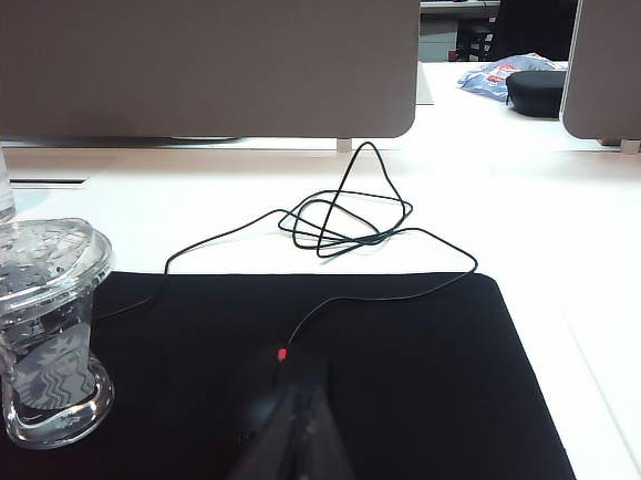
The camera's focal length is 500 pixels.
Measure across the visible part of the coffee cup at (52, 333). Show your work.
Real span: about 12.6 cm
Edge pixels: (50, 219), (55, 447)
Apparent span = sqrt((55 - 50)^2 + (447 - 219)^2) = 228 px
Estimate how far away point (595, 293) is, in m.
0.41
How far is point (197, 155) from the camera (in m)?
0.72
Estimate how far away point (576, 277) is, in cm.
43.0
